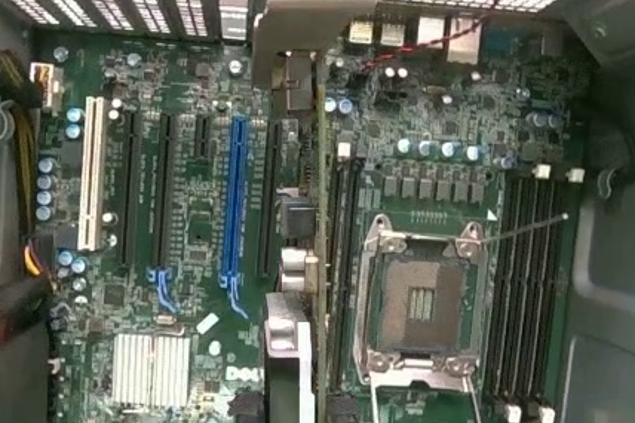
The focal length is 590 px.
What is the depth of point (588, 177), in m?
0.345
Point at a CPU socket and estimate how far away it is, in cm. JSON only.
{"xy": [417, 302], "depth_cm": 35.2}
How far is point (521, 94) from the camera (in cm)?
34.6
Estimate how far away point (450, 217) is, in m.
0.350
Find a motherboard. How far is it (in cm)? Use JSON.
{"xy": [174, 95], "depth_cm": 34.1}
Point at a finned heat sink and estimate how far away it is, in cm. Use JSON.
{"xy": [152, 368], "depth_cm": 34.7}
